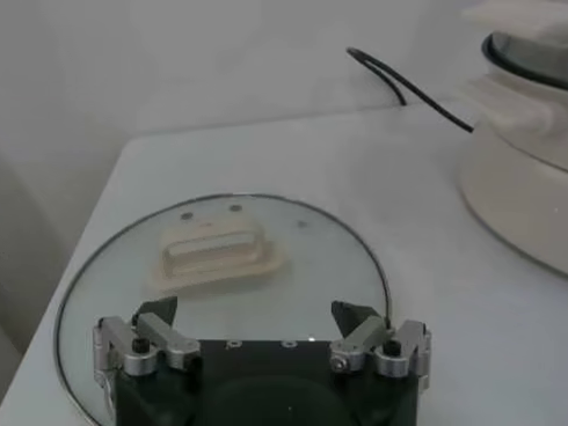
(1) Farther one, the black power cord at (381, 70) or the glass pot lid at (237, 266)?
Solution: the black power cord
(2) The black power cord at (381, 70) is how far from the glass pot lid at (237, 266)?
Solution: approximately 37.0cm
